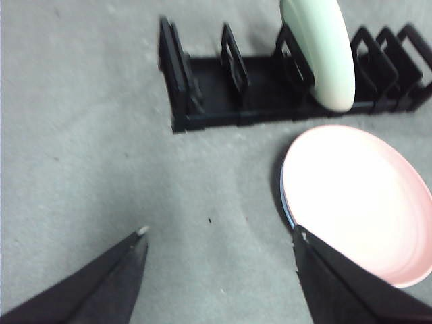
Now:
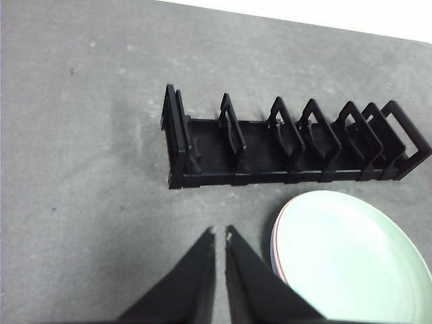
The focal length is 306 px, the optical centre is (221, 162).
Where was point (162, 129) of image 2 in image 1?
[160, 70]
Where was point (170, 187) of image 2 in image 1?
[174, 131]
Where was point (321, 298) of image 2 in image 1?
[332, 232]
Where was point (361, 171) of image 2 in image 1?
[373, 103]
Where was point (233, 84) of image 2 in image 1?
[233, 16]
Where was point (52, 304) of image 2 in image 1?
[66, 250]
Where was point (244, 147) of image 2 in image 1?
[249, 83]
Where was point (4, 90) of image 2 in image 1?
out of view
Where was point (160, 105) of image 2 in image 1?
[156, 44]
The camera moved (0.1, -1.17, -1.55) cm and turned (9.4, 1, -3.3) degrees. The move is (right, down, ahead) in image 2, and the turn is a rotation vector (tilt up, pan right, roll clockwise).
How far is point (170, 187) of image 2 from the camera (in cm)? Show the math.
Match in image 1: (174, 131)
Lens distortion: small
Without the rotation = (174, 131) rotated by (-9.4, -1, 3.3) degrees = (169, 178)
Shift in y = 178 − 187 = -9 px, too small to triangulate
Estimated depth ≈ 39.7 cm
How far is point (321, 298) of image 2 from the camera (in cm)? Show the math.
Match in image 1: (332, 232)
Lens distortion: small
Without the rotation = (332, 232) rotated by (-9.4, -1, 3.3) degrees = (326, 293)
Shift in x = 326 − 321 = 5 px, too small to triangulate
Estimated depth ≈ 35.6 cm
